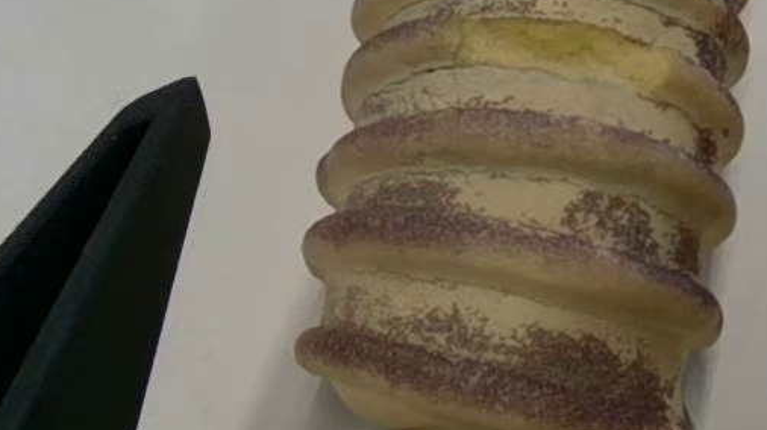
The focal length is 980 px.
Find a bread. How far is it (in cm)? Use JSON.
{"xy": [537, 105], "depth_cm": 14.6}
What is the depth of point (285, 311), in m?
0.180
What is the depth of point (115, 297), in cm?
9.0
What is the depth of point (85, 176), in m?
0.098
